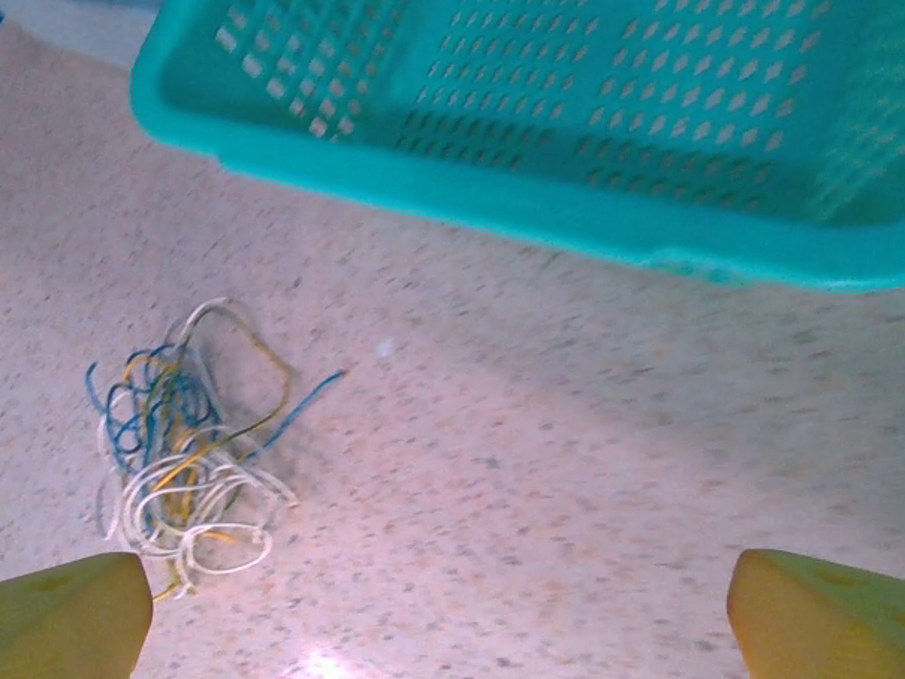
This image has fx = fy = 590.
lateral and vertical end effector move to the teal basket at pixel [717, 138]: Right: 11.4 centimetres / up: 5.1 centimetres
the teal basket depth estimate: 23.3 centimetres
